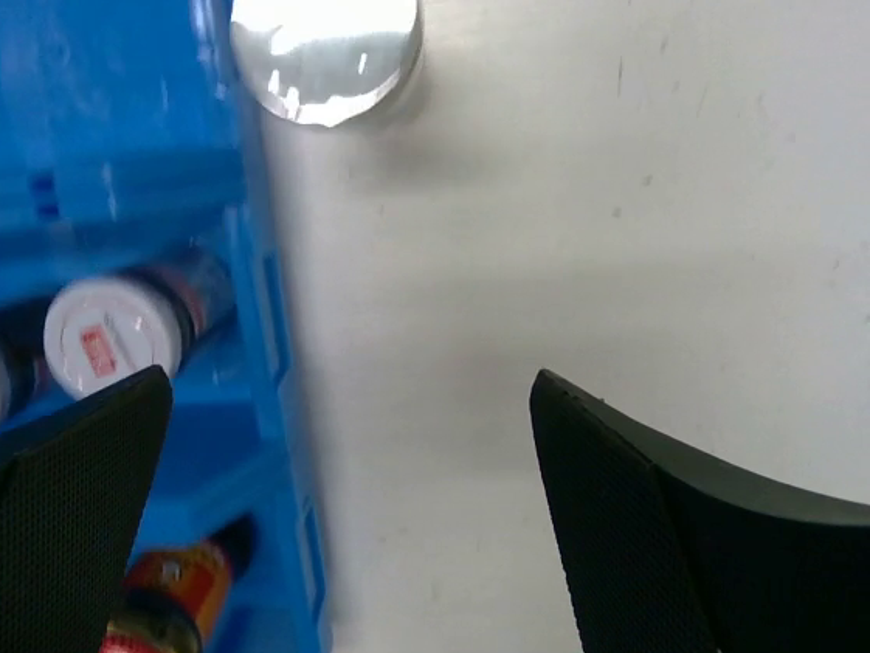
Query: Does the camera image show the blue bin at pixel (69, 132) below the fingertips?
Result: No.
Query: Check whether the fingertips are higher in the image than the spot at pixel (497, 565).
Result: Yes.
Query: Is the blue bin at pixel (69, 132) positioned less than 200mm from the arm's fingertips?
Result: No.
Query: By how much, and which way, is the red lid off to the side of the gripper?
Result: The lateral move that lines the hand up with the red lid is 109mm to the left.
